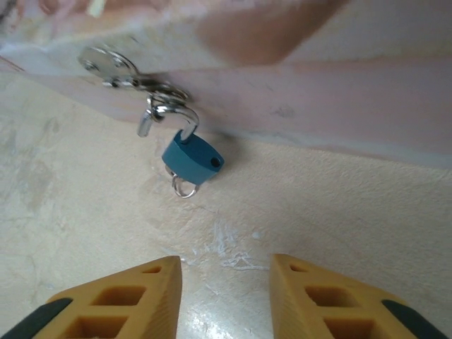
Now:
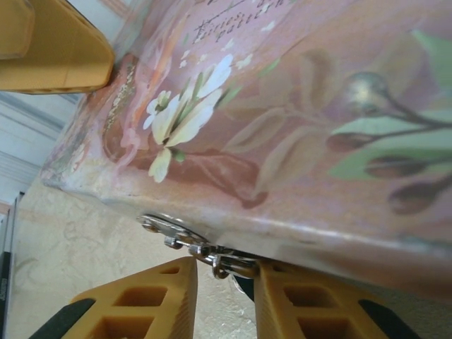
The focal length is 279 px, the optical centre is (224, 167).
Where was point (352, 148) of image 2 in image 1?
out of view
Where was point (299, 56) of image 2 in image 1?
out of view
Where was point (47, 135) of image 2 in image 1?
out of view
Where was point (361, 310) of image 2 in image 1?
on the gripper
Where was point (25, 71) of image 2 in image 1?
out of view
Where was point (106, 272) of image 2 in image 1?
[46, 238]
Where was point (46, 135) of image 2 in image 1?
out of view
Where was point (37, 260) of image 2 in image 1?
out of view
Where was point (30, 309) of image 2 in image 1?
out of view
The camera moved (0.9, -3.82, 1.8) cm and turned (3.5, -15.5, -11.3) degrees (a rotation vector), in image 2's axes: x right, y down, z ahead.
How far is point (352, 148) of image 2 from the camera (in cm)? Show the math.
Same point in image 1: out of view, so can't triangulate
Estimated depth ≈ 4.2 cm
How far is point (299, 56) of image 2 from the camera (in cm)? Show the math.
Same point in image 1: out of view, so can't triangulate
Estimated depth ≈ 5.7 cm
